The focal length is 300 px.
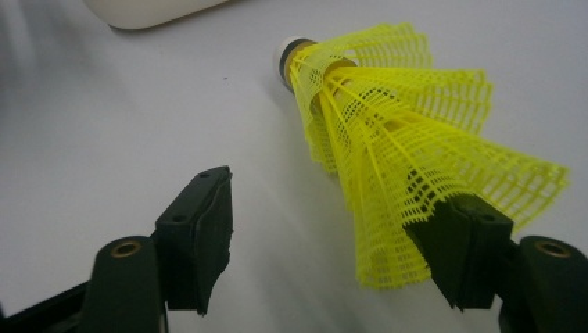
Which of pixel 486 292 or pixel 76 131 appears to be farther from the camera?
pixel 76 131

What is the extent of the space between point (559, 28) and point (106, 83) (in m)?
0.294

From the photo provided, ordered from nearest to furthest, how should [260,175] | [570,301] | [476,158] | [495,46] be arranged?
1. [570,301]
2. [476,158]
3. [260,175]
4. [495,46]

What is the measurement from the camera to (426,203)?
7.2 centimetres

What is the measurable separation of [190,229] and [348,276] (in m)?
0.073

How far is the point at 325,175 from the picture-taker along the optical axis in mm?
141

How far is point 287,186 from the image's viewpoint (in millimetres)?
138

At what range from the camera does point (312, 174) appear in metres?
0.142

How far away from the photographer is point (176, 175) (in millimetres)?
143

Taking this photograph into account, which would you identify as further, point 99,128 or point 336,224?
point 99,128

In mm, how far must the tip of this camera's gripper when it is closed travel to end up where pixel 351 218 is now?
28

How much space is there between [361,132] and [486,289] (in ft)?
0.155

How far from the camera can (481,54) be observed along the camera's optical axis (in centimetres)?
18.7

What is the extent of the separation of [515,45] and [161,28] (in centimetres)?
23.7

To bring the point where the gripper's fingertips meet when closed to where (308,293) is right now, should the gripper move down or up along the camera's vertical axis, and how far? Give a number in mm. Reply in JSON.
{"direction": "down", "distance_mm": 41}

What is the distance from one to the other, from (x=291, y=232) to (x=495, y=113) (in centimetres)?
12.6

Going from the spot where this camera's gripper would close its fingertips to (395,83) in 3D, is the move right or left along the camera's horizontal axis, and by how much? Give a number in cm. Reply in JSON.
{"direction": "right", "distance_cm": 1.9}

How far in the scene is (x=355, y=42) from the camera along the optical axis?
0.096 m

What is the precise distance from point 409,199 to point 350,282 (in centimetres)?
5.5

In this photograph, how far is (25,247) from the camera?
0.125 m

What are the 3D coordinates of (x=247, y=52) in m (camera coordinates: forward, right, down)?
(0.195, -0.030, -0.074)

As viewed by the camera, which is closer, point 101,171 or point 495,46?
point 101,171

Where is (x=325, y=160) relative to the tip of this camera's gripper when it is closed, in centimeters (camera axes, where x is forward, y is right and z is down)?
(2.5, 0.6, -0.9)

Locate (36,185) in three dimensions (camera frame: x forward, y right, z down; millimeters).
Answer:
(142, -122, 9)

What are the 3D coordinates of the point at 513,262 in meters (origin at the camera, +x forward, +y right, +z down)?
(0.063, 0.046, 0.020)

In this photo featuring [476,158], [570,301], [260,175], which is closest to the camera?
[570,301]

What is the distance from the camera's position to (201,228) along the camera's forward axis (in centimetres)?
6.9
